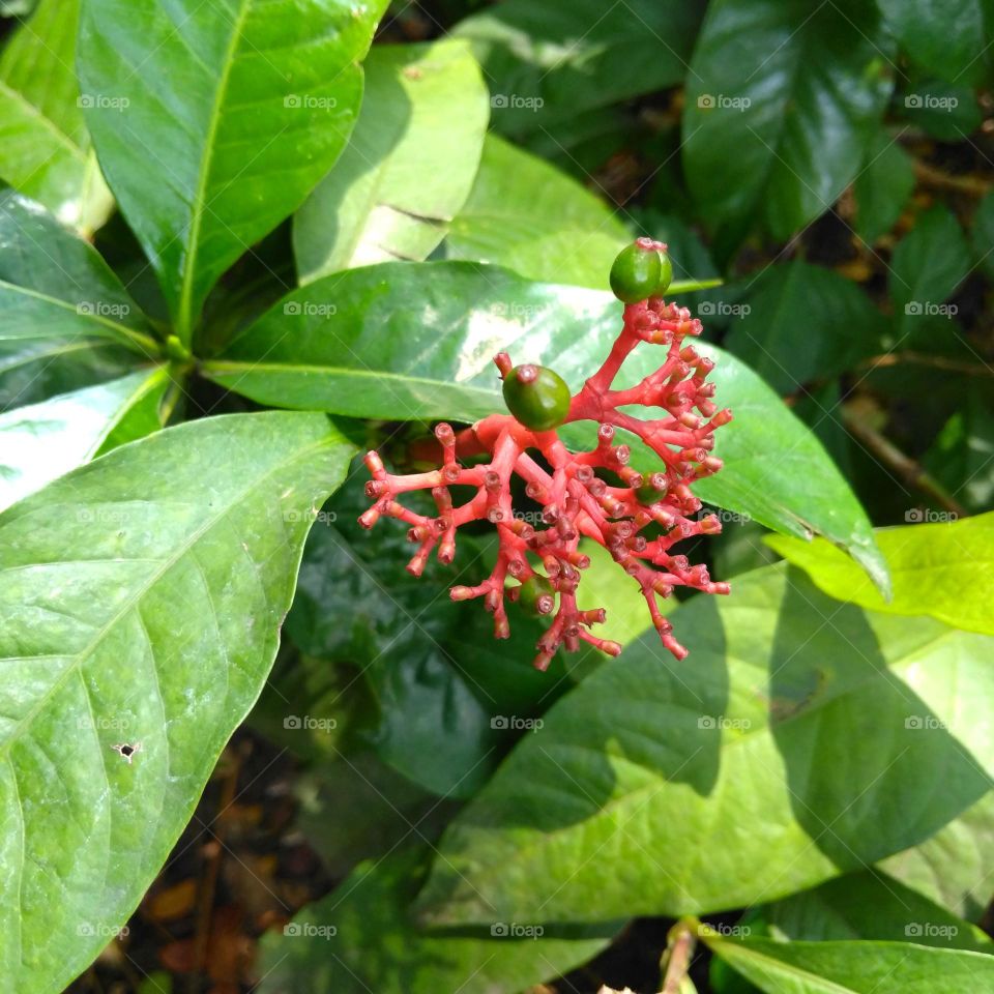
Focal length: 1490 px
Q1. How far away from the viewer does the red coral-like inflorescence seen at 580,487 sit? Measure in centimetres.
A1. Roughly 18.8 cm.

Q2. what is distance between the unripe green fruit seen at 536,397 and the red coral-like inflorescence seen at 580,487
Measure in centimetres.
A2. Estimated: 1.8 cm.

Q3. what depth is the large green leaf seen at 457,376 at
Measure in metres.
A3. It's roughly 0.208 m from the lens.

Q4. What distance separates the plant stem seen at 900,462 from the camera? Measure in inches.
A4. Close to 11.9 in.

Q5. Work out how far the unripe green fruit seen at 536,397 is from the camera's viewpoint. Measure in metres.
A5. Roughly 0.175 m from the viewpoint.

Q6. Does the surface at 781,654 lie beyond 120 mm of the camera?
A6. yep

